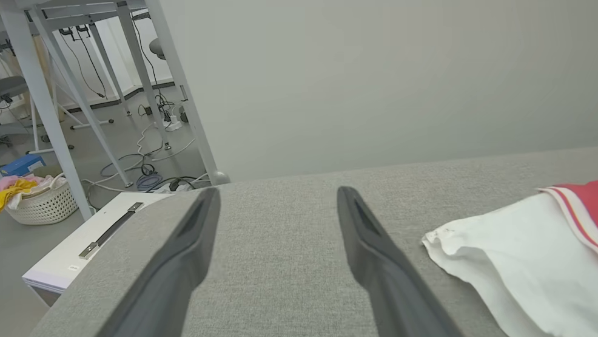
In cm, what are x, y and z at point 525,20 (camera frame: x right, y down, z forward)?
(35.0, -23.0, 48.9)

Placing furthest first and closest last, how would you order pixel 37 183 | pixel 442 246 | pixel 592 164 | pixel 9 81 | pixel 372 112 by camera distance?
pixel 9 81
pixel 37 183
pixel 372 112
pixel 592 164
pixel 442 246

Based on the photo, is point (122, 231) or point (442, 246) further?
point (122, 231)

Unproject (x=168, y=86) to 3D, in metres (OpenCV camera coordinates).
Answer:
(-1.248, -0.788, 2.725)

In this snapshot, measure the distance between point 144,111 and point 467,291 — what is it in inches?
100.81

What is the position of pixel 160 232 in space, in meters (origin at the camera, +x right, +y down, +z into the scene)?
(-0.168, 0.078, 0.340)

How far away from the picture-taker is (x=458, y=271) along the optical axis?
0.227 metres

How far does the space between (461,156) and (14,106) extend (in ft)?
10.382

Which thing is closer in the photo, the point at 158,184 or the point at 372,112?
the point at 372,112

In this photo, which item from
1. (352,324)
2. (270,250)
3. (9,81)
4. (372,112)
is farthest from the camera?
(9,81)

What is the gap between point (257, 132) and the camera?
0.629 metres

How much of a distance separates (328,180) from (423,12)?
0.326 metres

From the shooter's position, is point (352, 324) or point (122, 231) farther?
point (122, 231)

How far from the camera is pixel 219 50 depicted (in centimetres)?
54.4

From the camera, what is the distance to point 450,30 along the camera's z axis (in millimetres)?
504

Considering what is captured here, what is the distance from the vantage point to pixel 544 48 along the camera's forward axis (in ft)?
1.668

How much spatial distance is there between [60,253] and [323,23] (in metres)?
0.756

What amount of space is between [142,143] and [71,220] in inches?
29.06

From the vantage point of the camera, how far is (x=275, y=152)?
65.3 cm

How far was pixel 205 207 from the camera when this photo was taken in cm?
8.9

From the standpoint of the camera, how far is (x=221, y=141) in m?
0.651

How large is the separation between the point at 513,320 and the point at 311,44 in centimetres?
47.3

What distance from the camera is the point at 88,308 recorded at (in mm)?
257
